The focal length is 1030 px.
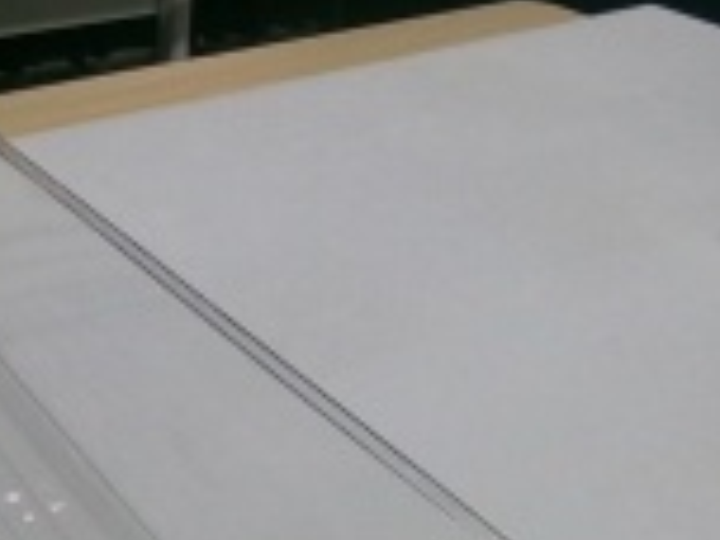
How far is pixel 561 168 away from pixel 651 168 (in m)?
0.046

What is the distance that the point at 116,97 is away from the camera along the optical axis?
567 millimetres

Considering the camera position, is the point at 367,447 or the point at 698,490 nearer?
the point at 367,447

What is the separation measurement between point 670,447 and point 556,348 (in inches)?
2.13

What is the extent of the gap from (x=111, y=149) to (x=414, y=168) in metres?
0.140

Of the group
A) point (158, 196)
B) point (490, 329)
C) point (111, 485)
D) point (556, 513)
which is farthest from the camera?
point (158, 196)

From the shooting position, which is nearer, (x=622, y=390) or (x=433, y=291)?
(x=622, y=390)

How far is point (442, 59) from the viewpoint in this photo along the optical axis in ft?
2.014

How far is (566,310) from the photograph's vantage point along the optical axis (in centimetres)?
39.8

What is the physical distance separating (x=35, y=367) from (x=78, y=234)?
0.078 m

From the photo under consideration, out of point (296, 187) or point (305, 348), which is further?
point (296, 187)

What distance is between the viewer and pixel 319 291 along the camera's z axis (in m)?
0.383

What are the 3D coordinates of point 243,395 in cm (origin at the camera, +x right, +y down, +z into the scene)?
(-2.5, 2.7, 21.9)

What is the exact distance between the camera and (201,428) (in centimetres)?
24.3

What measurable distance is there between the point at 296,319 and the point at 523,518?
0.107m

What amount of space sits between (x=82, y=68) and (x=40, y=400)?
7.134ft

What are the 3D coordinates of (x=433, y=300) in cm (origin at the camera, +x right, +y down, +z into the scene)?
(2.5, 1.1, 38.8)

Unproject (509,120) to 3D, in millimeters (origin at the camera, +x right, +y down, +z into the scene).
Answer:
(74, -77, 548)

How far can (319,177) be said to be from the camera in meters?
0.463

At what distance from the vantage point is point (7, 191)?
28.7 cm

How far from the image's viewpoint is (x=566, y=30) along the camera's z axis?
0.686m

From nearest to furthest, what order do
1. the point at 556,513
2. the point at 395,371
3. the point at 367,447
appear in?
the point at 367,447 → the point at 556,513 → the point at 395,371

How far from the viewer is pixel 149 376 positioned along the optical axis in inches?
10.03
